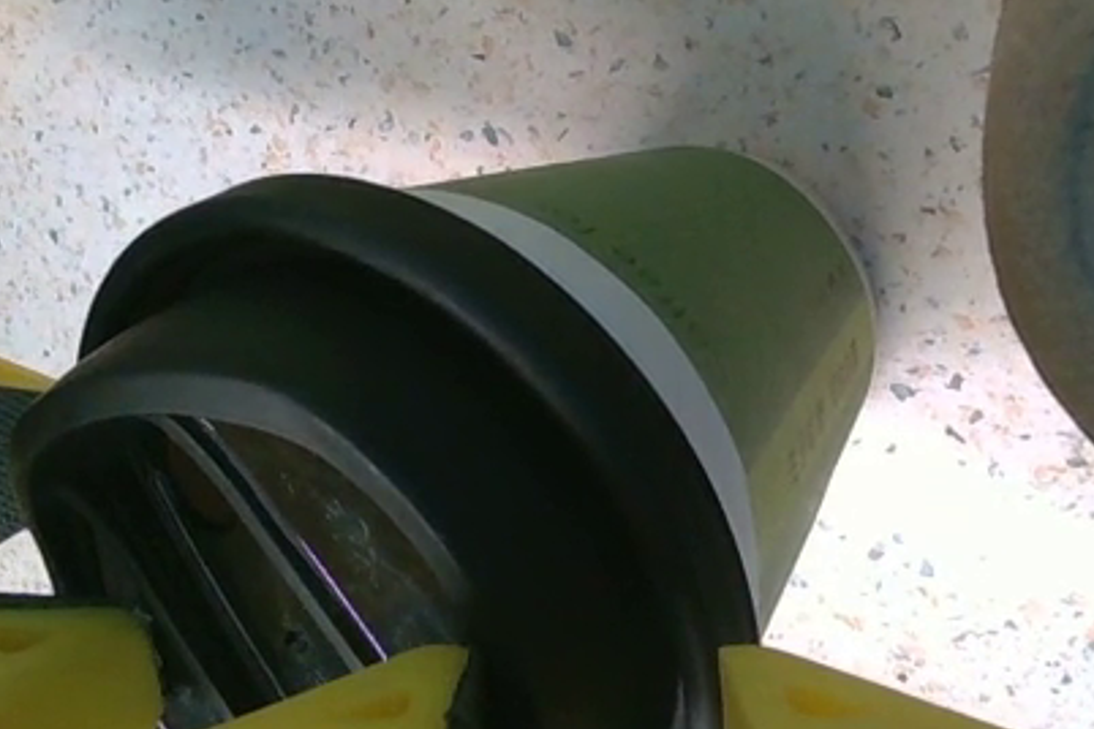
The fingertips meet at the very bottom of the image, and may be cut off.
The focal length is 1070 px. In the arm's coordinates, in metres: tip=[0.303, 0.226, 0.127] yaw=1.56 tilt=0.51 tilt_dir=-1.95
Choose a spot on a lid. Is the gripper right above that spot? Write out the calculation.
Lid: at (523, 458)
Spot straight below the gripper: (596, 700)
Offset right in the image ~ -0.006 m
Offset up in the image ~ 0.022 m
Image right, in the arm's axes = (cos(yaw), sin(yaw)) = (cos(1.56), sin(1.56)) = (0.011, 1.000)
Image up, in the arm's axes = (-sin(yaw), cos(yaw)) = (-1.000, 0.011)
Move = offset right * image right + offset up * image up = -0.006 * (0.011, 1.000) + 0.022 * (-1.000, 0.011) = (-0.022, -0.006) m
Goal = tip + move = (0.303, 0.226) + (-0.022, -0.006) = (0.281, 0.220) m
Length of the move = sqrt((-0.022)**2 + (-0.006)**2) = 0.023 m
Lined up (within 0.02 m)? 0.023 >= 0.02, so no
